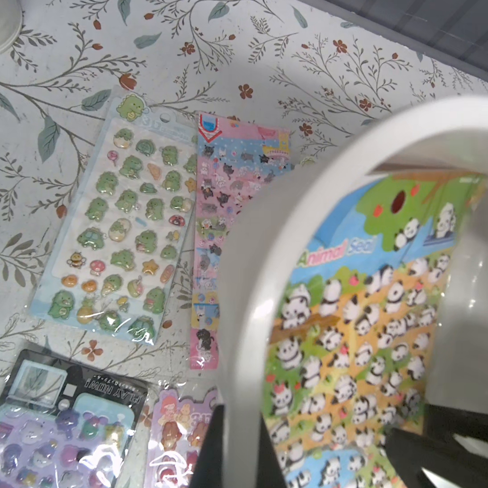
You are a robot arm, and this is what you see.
Question: For my lab report, what is the width of the green animal sticker sheet at (102, 290) in cm?
Answer: 9.3cm

Question: The green animal sticker sheet at (102, 290): how long in cm?
Answer: 19.1cm

Question: what is distance of the green animal sticker sheet at (102, 290) to the camera
(Unit: cm)
Answer: 23.6cm

